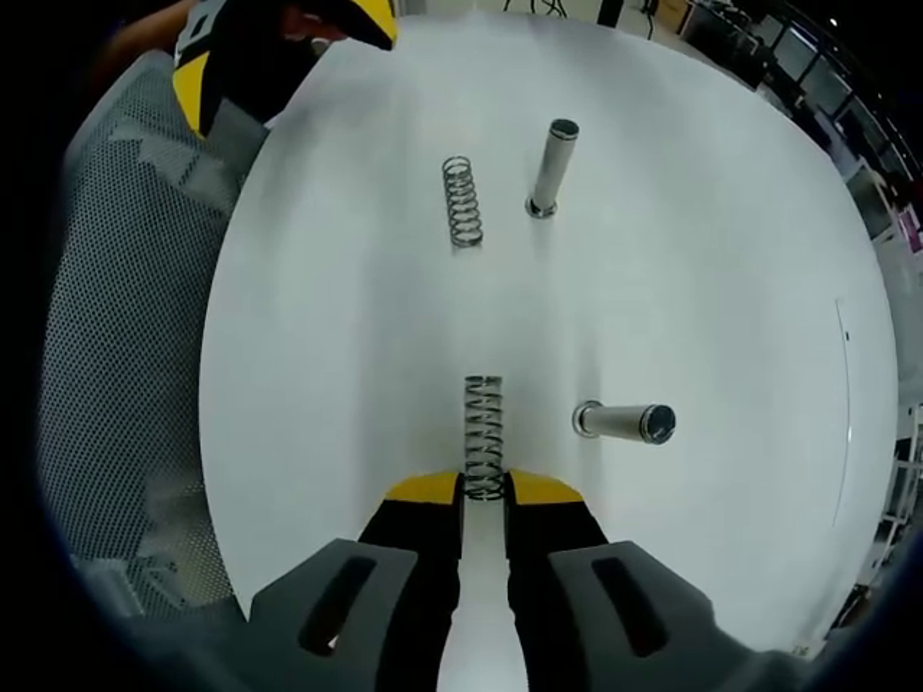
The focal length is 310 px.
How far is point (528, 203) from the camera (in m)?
0.149
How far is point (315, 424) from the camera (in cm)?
12.6
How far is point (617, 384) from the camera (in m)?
0.129
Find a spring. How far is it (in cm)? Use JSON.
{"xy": [482, 389], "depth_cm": 12.8}
